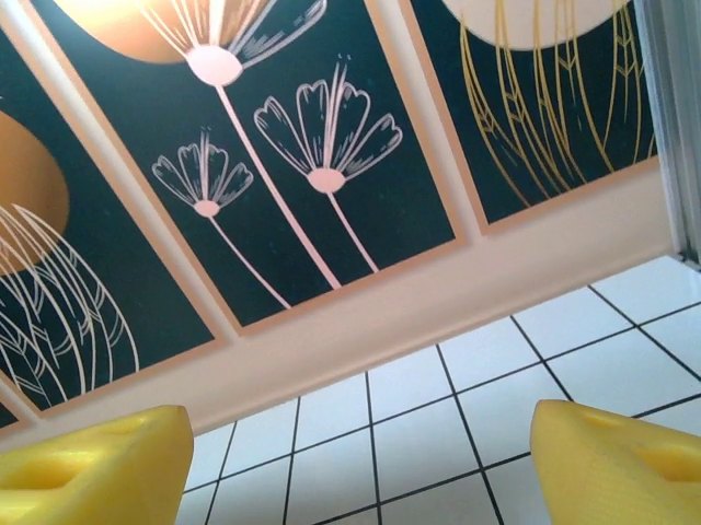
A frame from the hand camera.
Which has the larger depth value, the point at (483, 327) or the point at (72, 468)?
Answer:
Looks like the point at (483, 327).
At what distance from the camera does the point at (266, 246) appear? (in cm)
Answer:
I'd say 54.3 cm.
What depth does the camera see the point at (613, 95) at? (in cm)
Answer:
Close to 47.6 cm.
